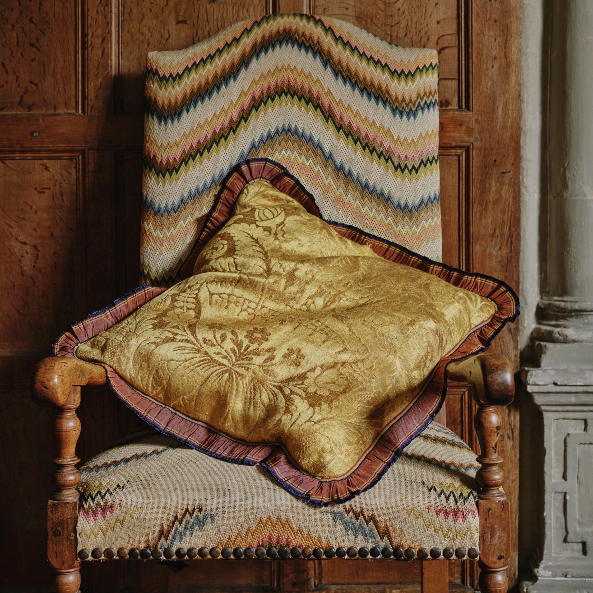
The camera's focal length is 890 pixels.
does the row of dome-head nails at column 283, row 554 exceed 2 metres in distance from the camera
No.
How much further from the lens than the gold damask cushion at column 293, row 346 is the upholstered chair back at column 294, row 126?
The upholstered chair back at column 294, row 126 is 0.24 metres farther back.
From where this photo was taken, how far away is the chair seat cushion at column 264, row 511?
Depth: 1.18 metres.
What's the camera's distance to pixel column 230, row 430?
Roughly 1.27 metres from the viewpoint.
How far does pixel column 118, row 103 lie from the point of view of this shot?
Close to 1.67 metres.
